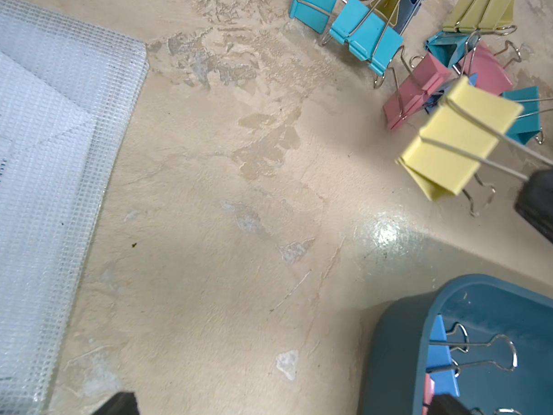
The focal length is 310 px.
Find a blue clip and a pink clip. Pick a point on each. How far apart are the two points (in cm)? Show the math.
Blue clip: pixel (359, 27), depth ≈ 22.1 cm
Pink clip: pixel (429, 74), depth ≈ 22.6 cm
Offset across the image ≈ 6.1 cm
Depth offset = 22.6 - 22.1 = 0.5 cm
Total distance = sqrt(offset across the image^2 + depth offset^2) = sqrt(6.1^2 + 0.5^2) = 6.1 cm
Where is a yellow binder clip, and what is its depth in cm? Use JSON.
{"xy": [483, 12], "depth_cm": 28.5}
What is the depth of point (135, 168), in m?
0.193
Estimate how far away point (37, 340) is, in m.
0.158
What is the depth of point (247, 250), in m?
0.204
